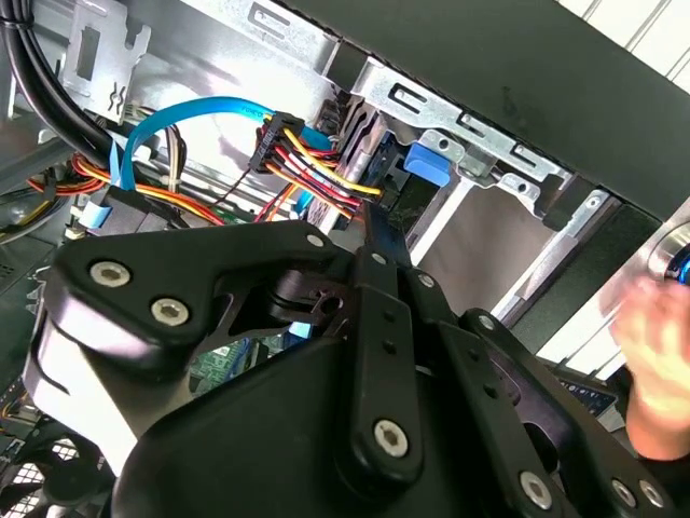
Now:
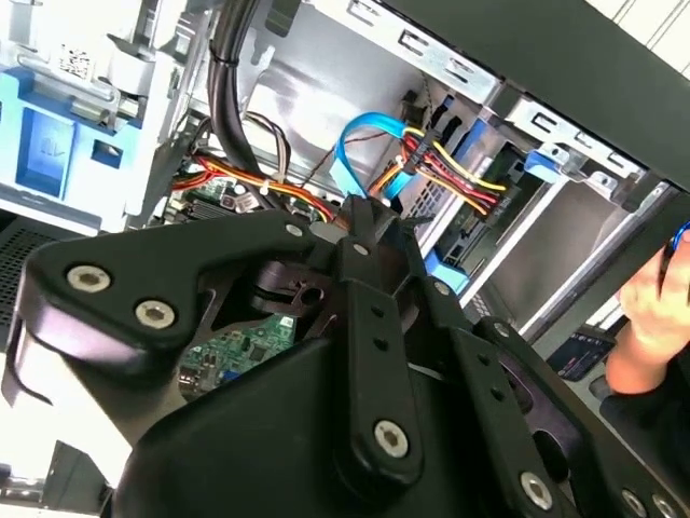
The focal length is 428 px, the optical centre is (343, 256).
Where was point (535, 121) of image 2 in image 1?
[394, 96]
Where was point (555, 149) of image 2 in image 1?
[443, 140]
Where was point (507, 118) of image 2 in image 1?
[353, 91]
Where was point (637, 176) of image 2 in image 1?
[561, 180]
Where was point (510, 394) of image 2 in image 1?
on the gripper
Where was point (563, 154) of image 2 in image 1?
[455, 148]
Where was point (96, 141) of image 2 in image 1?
out of view
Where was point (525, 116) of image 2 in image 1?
[379, 88]
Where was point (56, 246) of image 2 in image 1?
on the gripper
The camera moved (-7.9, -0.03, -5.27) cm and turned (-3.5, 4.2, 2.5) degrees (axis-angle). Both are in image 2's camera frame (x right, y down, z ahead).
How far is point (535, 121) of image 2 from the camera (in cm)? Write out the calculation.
Same point in image 1: (394, 96)
Lens distortion: small
Without the rotation = (394, 96) rotated by (3.5, -4.2, -2.5) degrees = (356, 65)
Disparity in x = 356 − 535 = -179 px
Pixels from centre = 356 − 343 = 13 px
Depth = (focal length × move right − pixels from centre × move ahead) / disparity = (428 × (-7.9) − 13 × (-5.27)) / (-179) = (-3381.2 − (-68.51)) / (-179) = -3312.69 / (-179) = 18.5 cm
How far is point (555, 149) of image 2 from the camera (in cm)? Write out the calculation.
Same point in image 1: (443, 140)
Lens distortion: small
Without the rotation = (443, 140) rotated by (3.5, -4.2, -2.5) degrees = (406, 110)
Disparity in x = 406 − 555 = -149 px
Pixels from centre = 406 − 343 = 63 px
Depth = (focal length × move right − pixels from centre × move ahead) / disparity = (428 × (-7.9) − 63 × (-5.27)) / (-149) = (-3381.2 − (-332.01)) / (-149) = -3049.19 / (-149) = 20.5 cm
